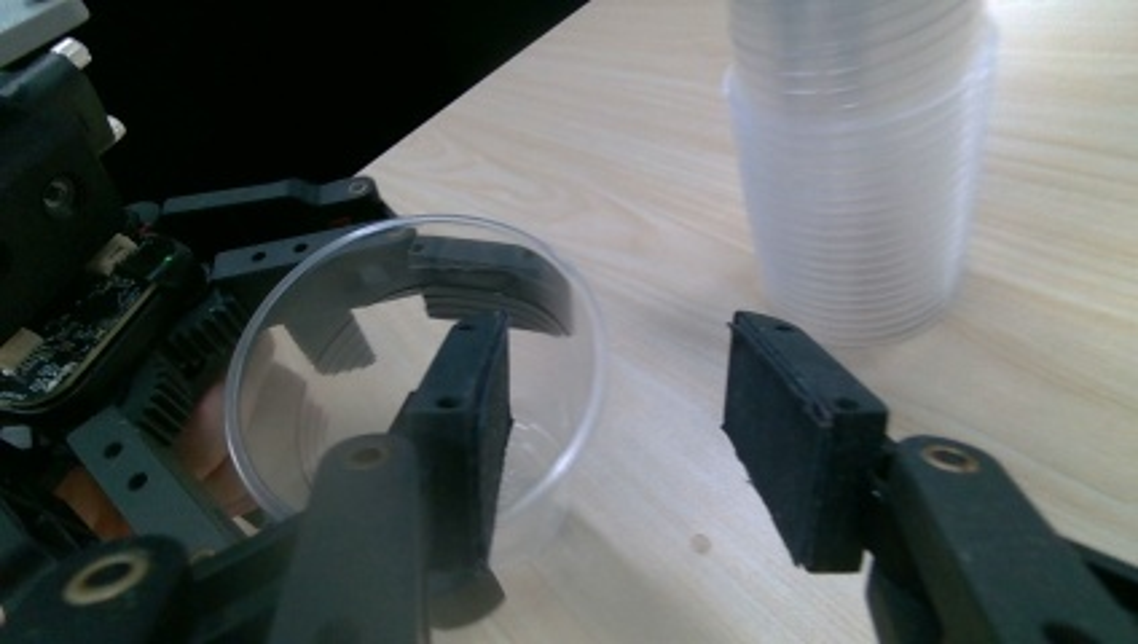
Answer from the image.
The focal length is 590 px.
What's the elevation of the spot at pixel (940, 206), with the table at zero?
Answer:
Measured up from the table, the spot at pixel (940, 206) is at 5.3 cm.
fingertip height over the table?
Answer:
The fingertips are 10.2 cm off the table.
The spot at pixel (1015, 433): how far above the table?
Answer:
The spot at pixel (1015, 433) is 0.0 cm above the table.
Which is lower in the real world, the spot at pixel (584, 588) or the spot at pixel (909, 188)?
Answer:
The one that's lower is the spot at pixel (584, 588).
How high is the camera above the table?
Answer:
The camera is 18.6 cm above the table.
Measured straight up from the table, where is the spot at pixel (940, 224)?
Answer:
The spot at pixel (940, 224) is 4.5 cm above the table.
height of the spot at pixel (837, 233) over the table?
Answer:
Relative to the table, the height of the spot at pixel (837, 233) is 5.3 cm.
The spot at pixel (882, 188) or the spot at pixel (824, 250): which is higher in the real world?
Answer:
Of the spot at pixel (882, 188) and the spot at pixel (824, 250), the spot at pixel (882, 188) is higher.
